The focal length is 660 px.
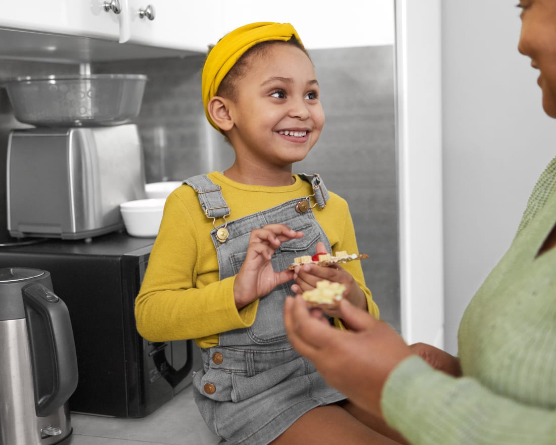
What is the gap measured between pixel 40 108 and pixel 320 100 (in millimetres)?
651

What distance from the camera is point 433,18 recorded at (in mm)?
1748

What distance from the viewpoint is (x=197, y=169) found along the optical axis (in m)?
1.78

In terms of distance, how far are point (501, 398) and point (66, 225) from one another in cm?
103

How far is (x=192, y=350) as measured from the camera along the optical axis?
1408 millimetres

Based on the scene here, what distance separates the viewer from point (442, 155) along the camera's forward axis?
6.29 feet

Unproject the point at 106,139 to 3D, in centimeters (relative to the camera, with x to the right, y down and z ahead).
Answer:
(-37, -18, 143)

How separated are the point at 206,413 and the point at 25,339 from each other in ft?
1.06

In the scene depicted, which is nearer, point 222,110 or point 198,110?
point 222,110

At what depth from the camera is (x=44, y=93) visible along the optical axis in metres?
1.36

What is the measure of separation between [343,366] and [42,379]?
0.63 meters

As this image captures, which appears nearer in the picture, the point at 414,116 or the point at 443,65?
the point at 414,116

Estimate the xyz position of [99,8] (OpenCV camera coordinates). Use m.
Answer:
(-0.33, -0.40, 1.21)

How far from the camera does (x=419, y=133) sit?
5.27ft

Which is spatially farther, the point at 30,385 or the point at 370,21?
the point at 370,21

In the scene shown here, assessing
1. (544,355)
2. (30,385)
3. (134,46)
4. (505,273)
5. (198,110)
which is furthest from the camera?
(198,110)

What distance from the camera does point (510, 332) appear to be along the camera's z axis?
58 cm

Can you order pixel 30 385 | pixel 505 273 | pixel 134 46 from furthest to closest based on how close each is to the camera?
pixel 134 46 → pixel 30 385 → pixel 505 273

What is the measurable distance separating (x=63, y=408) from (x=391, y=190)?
89 centimetres

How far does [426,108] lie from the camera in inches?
66.5

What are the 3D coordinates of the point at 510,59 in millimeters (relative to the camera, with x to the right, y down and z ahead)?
(643, -450, 1811)

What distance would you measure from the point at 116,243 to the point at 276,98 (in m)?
0.50

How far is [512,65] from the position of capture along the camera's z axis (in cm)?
181
